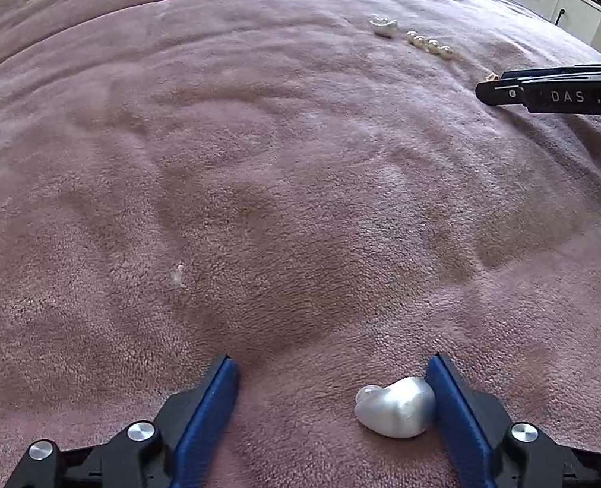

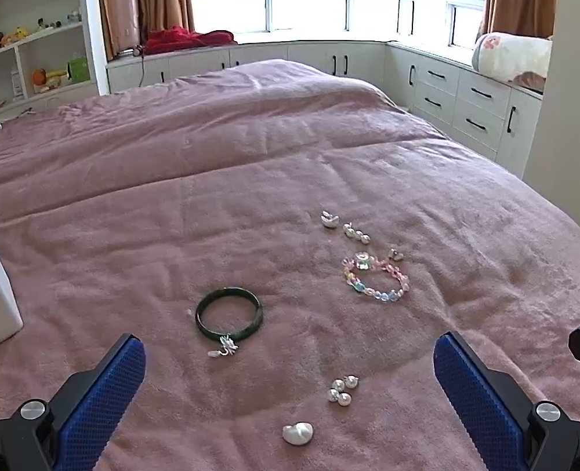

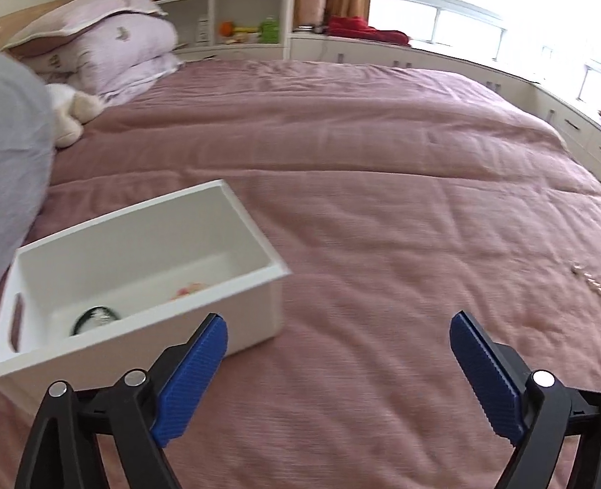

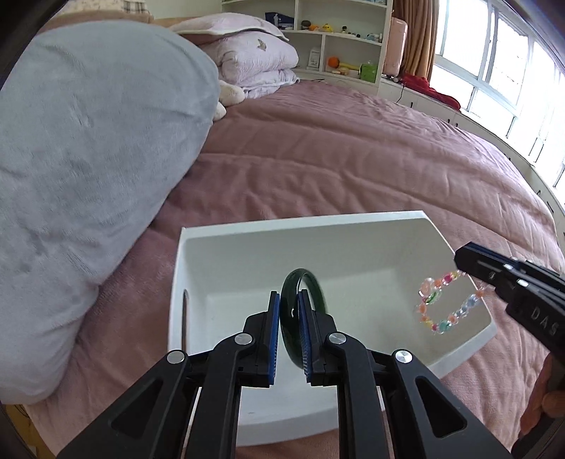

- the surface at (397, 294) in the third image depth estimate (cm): 33
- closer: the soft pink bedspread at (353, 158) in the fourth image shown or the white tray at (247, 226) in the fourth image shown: white tray
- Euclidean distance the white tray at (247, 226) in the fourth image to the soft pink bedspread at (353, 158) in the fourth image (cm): 33
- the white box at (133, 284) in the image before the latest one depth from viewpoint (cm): 35
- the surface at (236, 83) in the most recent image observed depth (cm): 64
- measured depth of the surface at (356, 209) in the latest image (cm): 36
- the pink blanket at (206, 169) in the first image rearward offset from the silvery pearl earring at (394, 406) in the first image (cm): 7
